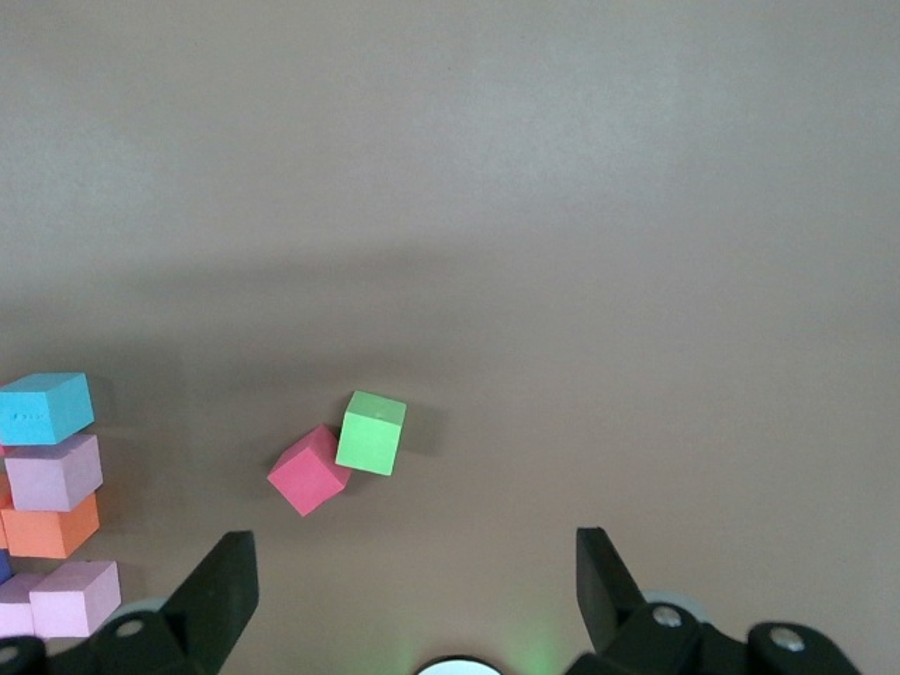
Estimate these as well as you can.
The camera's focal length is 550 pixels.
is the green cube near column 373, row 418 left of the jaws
yes
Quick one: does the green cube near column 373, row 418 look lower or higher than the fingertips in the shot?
higher
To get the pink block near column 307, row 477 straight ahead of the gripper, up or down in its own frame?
down
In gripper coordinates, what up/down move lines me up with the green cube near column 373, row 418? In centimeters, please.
6.4 centimeters down
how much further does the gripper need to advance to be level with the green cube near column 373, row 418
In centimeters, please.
38.3 centimeters
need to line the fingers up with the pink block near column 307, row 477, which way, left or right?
left
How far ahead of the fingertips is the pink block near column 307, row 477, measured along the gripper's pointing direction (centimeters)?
39.3 centimeters
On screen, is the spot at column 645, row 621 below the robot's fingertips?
yes
